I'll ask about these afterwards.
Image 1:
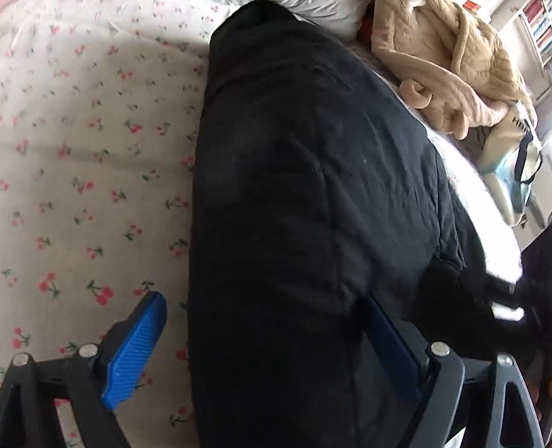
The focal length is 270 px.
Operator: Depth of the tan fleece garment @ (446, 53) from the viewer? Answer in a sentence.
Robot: The tan fleece garment @ (446, 53) sits about 55.6 cm away.
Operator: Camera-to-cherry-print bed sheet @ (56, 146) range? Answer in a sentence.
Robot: It's about 14.4 cm away.
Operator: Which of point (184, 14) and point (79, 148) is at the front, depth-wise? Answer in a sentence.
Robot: It's point (79, 148).
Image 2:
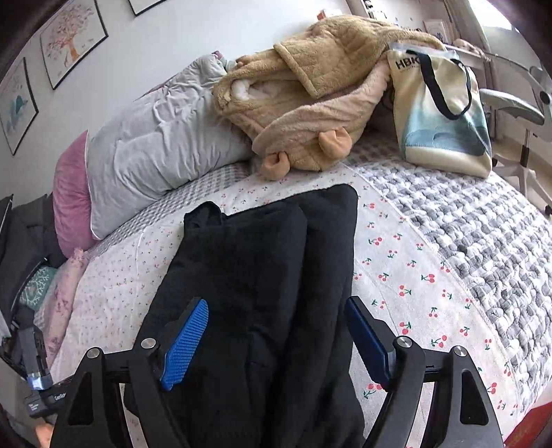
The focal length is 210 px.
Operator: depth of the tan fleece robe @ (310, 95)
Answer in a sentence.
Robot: It's roughly 50.4 cm from the lens.
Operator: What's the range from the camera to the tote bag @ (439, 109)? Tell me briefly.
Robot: 29.6 cm.
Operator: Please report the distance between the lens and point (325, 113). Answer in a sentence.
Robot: The camera is 36.7 cm from point (325, 113).
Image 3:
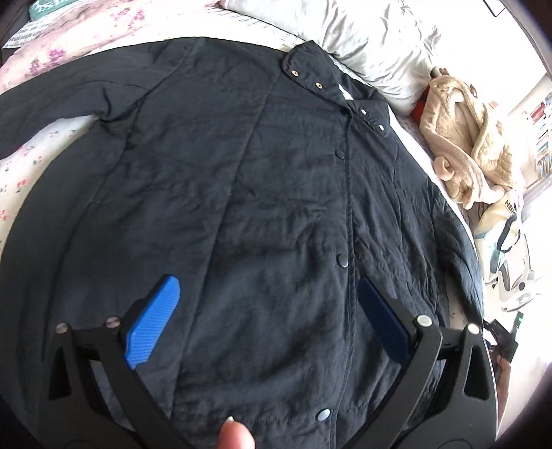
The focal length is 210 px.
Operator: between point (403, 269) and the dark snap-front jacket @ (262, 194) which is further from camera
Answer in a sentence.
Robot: Point (403, 269) is further.
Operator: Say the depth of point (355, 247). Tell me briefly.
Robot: 22.7 cm, roughly.
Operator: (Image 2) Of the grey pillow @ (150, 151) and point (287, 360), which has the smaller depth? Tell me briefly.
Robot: Looks like point (287, 360).
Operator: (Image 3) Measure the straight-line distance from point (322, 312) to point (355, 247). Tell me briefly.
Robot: About 9.0 cm, straight-line.
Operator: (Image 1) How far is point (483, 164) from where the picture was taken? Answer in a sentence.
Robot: The depth is 56.7 cm.
